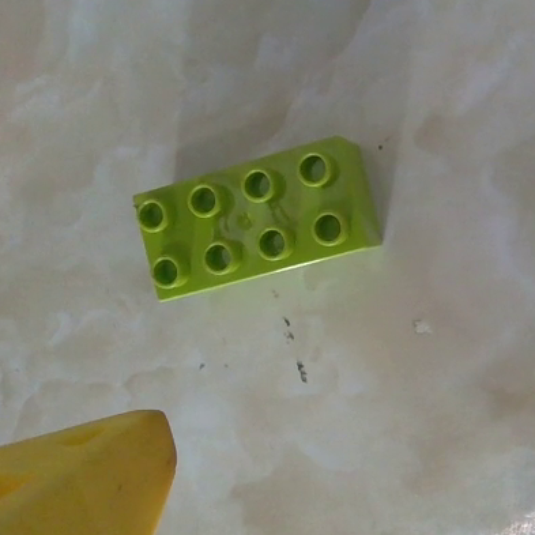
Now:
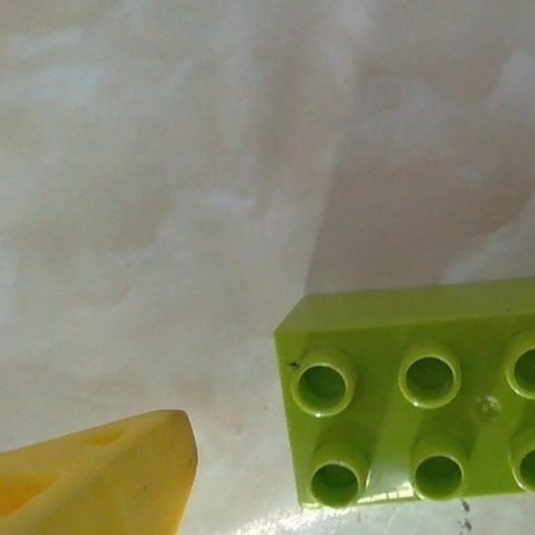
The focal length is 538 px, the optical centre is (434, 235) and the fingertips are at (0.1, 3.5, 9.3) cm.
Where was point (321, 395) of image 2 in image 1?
[156, 223]
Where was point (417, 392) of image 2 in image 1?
[199, 210]
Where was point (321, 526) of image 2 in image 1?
[203, 349]
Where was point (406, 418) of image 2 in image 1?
[204, 234]
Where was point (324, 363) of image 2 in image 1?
[150, 201]
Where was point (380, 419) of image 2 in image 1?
[192, 238]
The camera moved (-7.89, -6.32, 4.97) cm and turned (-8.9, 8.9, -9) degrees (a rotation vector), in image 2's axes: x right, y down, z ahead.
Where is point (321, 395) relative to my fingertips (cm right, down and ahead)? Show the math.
Same point in image 1: (156, 223)
Lens distortion: small
Corrected for the turn = (156, 223) rotated by (8.9, -8.9, 9) degrees = (45, 77)
Shift in y = 77 − 395 = -318 px
Pixels from centre = 77 − 235 = -158 px
Depth = (focal length × move down − pixels from centre × move ahead) / shift = (538 × (-6.32) − (-158) × 4.97) / (-318) = (-3400.16 − (-785.26)) / (-318) = -2614.9 / (-318) = 8.2 cm
Right of the camera = (x − centre x) × depth / focal length = (321 − 434) × 8.2 / 538 = -1.7 cm
Down from the camera = (y − centre y) × depth / focal length = (395 − 235) × 8.2 / 538 = 2.4 cm
Offset = (right, down, depth) − fingertips = (-1.7, 2.4, 8.2) − (0.1, 3.5, 9.3) = (-1.8, -1.1, -1.1) cm
Between the fingers? maybe
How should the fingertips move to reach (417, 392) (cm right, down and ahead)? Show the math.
Same point in image 1: (199, 210)
Lens distortion: small
Corrected for the turn = (199, 210) rotated by (8.9, -8.9, 9) degrees = (98, 71)
Shift in y = 71 − 392 = -321 px
Pixels from centre = 71 − 235 = -164 px
Depth = (focal length × move down − pixels from centre × move ahead) / shift = (538 × (-6.32) − (-164) × 4.97) / (-321) = (-3400.16 − (-815.08)) / (-321) = -2585.08 / (-321) = 8.1 cm
Right of the camera = (x − centre x) × depth / focal length = (417 − 434) × 8.1 / 538 = -0.3 cm
Down from the camera = (y − centre y) × depth / focal length = (392 − 235) × 8.1 / 538 = 2.4 cm
Offset = (right, down, depth) − fingertips = (-0.3, 2.4, 8.1) − (0.1, 3.5, 9.3) = (-0.4, -1.1, -1.2) cm
Between the fingers? maybe
